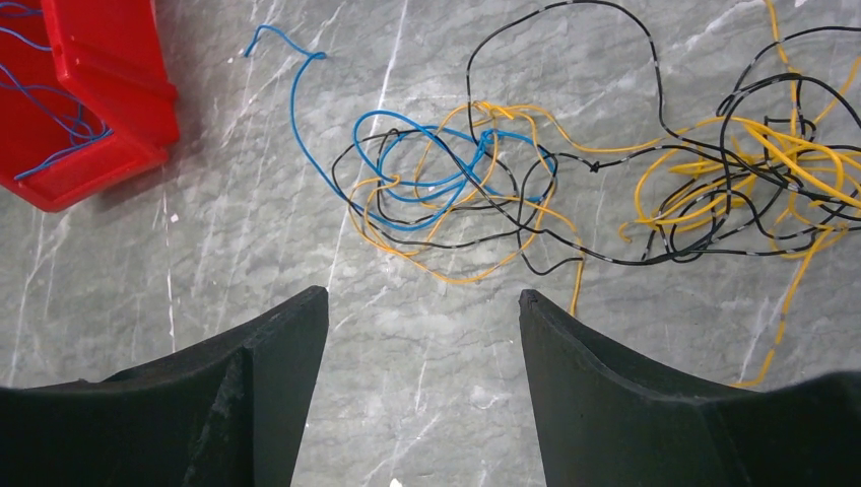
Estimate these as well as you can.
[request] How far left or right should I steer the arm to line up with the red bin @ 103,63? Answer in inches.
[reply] From here, 8.0 in left.
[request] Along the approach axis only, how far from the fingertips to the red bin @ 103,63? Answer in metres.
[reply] I'd say 0.175 m.
